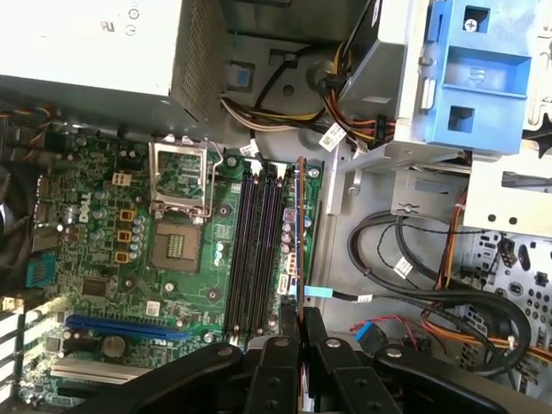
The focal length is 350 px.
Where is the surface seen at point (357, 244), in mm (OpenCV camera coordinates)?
(74, 34, 320)

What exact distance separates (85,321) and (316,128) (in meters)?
0.26

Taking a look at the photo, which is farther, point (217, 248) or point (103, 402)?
point (217, 248)

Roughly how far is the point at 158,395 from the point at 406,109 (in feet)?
0.47

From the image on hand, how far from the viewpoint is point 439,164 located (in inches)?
8.40

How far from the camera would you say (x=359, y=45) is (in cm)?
21.1

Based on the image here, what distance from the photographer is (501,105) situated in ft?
0.50

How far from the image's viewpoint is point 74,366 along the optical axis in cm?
29.7

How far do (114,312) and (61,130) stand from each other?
0.17 meters

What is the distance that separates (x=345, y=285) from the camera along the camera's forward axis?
1.058 feet

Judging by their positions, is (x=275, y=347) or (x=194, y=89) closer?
(x=275, y=347)

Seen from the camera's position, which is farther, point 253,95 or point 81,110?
point 253,95

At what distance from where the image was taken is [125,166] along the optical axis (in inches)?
12.03

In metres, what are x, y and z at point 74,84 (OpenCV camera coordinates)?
(-0.095, -0.058, 0.164)

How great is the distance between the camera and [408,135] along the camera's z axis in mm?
161

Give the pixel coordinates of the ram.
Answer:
(299,233)

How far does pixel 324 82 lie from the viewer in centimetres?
25.2

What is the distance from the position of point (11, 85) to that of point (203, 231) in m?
0.17
